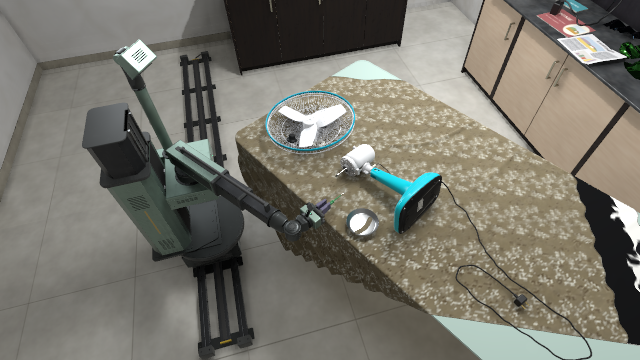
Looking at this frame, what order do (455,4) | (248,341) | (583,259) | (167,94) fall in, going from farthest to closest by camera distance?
1. (455,4)
2. (167,94)
3. (248,341)
4. (583,259)

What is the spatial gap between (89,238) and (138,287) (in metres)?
0.54

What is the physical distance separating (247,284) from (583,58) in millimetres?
2362

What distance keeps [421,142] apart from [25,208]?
268.4 centimetres

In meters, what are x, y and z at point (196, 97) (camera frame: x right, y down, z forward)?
(-1.074, -0.717, 3.289)

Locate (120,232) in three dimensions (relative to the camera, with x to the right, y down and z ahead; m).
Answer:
(-1.309, 0.345, 2.483)

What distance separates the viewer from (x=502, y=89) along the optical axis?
295.2 cm

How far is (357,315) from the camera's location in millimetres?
2103

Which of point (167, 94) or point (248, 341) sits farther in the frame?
point (167, 94)

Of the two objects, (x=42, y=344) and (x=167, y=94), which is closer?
(x=42, y=344)

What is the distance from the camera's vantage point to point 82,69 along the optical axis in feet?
11.95

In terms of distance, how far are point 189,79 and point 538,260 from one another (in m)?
3.14

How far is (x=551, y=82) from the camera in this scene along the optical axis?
97.20 inches

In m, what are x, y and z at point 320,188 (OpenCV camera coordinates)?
(0.002, 0.039, 1.721)

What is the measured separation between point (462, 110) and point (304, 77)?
1.41m

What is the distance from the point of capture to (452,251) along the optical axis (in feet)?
4.94

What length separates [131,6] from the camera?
3438mm

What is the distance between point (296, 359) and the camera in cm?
197.0

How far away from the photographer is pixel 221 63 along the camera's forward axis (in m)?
3.64

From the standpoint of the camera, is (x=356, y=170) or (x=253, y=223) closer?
(x=356, y=170)

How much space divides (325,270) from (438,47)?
102.07 inches

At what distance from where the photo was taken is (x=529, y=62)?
261.6cm

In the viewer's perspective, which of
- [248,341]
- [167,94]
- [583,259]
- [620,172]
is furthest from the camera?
[167,94]
